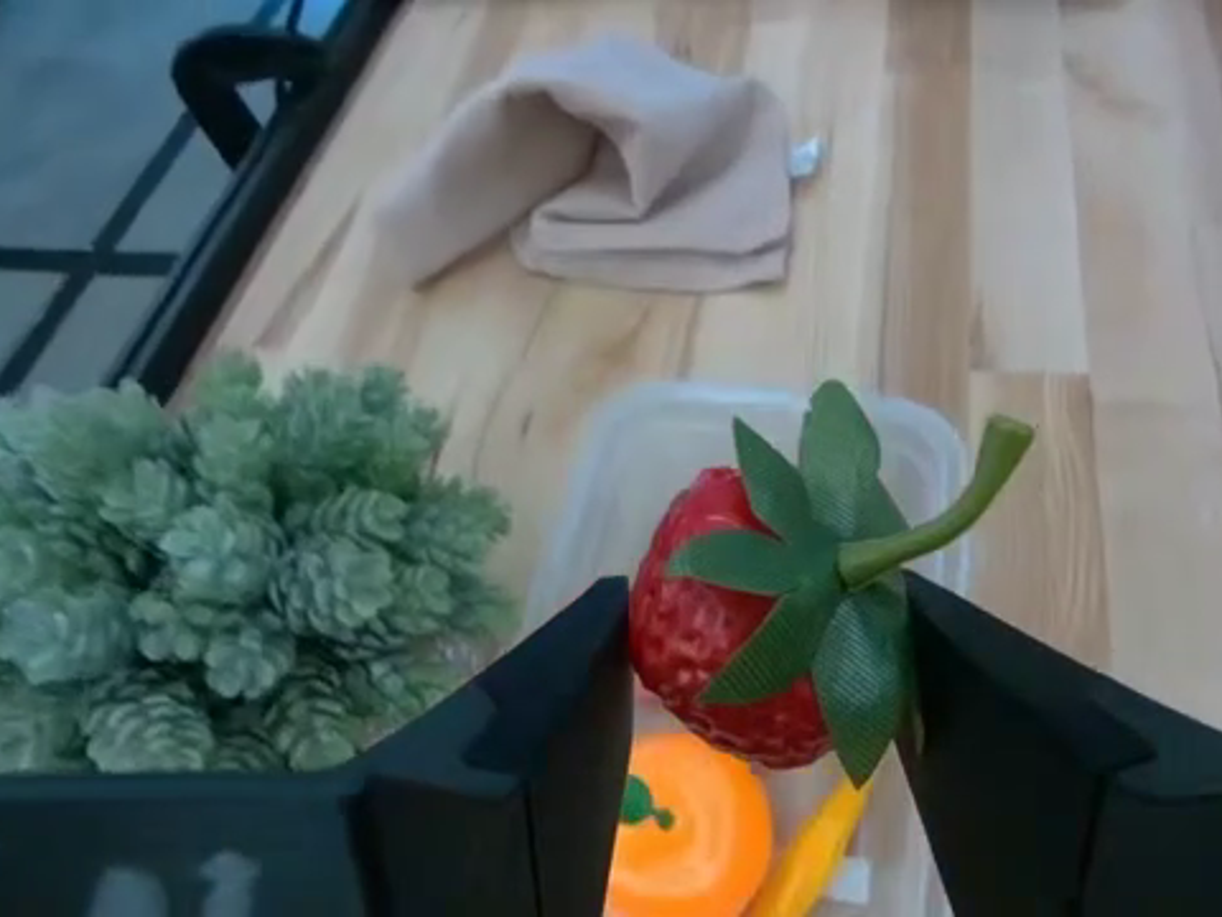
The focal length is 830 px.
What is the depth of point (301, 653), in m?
0.196
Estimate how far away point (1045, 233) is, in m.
0.354
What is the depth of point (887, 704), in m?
0.090
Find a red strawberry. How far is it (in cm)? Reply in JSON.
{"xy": [696, 620], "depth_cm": 9.3}
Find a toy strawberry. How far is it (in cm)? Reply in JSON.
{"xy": [767, 599], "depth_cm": 9.2}
